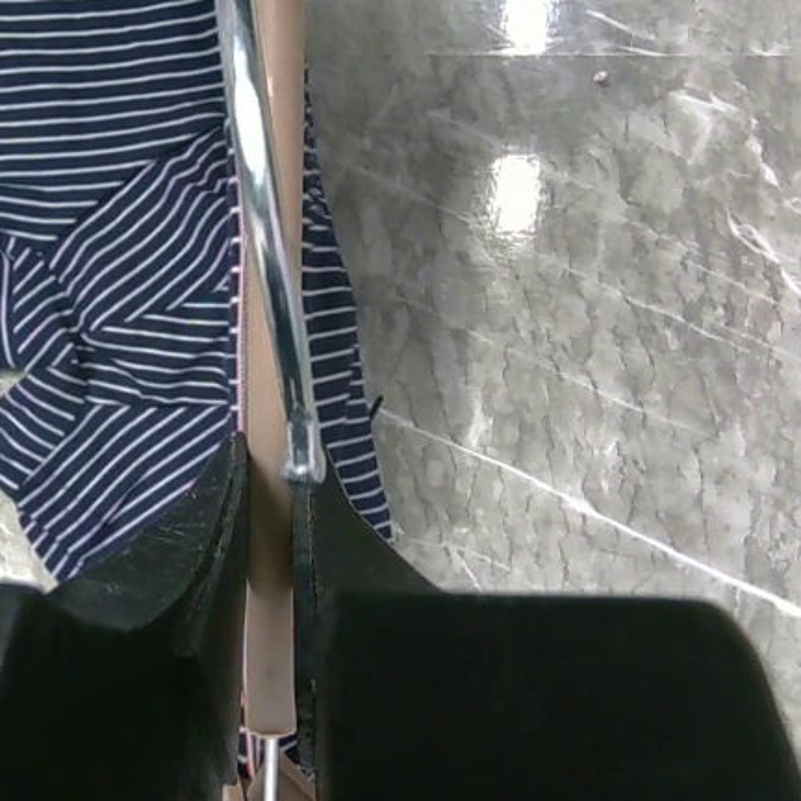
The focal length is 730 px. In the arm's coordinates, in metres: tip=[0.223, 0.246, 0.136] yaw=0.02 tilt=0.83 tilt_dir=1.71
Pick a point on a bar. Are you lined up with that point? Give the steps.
Bar: at (284, 38)
Spot straight below the gripper: (275, 457)
Error right in the image ≈ 0.003 m
Error up in the image ≈ 0.083 m
Image right, in the arm's axes = (cos(yaw), sin(yaw)) = (cos(0.02), sin(0.02)) = (1.000, 0.020)
Image up, in the arm's axes = (-sin(yaw), cos(yaw)) = (-0.020, 1.000)
Move = error right × image right + error up × image up = 0.003 × (1.000, 0.020) + 0.083 × (-0.020, 1.000) = (0.001, 0.083) m
Target = tip + move = (0.223, 0.246) + (0.001, 0.083) = (0.224, 0.329) m
Length of the move = √(0.001² + 0.083²) = 0.083 m
Lined up (within 0.02 m)? 0.083 ≥ 0.02, so no
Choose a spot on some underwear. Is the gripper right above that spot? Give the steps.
Underwear: at (86, 204)
Spot straight below the gripper: (275, 457)
Error right in the image ≈ -0.095 m
Error up in the image ≈ 0.073 m
Image right, in the arm's axes = (cos(yaw), sin(yaw)) = (cos(0.02), sin(0.02)) = (1.000, 0.020)
Image up, in the arm's axes = (-sin(yaw), cos(yaw)) = (-0.020, 1.000)
Move = error right × image right + error up × image up = -0.095 × (1.000, 0.020) + 0.073 × (-0.020, 1.000) = (-0.096, 0.071) m
Target = tip + move = (0.223, 0.246) + (-0.096, 0.071) = (0.127, 0.317) m
Length of the move = √((-0.096)² + 0.071²) = 0.119 m
Lined up (within 0.02 m)? 0.119 ≥ 0.02, so no
